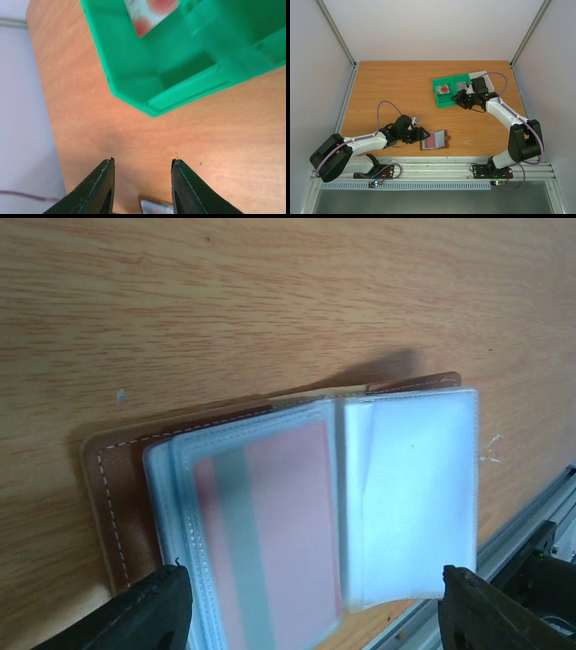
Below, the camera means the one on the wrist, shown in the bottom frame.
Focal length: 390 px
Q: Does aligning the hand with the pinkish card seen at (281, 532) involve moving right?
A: nope
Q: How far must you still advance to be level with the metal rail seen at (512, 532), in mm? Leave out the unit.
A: 233
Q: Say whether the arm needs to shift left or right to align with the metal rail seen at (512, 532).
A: right
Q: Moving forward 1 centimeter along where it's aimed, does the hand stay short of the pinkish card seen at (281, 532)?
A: yep
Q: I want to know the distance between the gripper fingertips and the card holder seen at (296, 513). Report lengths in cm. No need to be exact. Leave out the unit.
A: 4
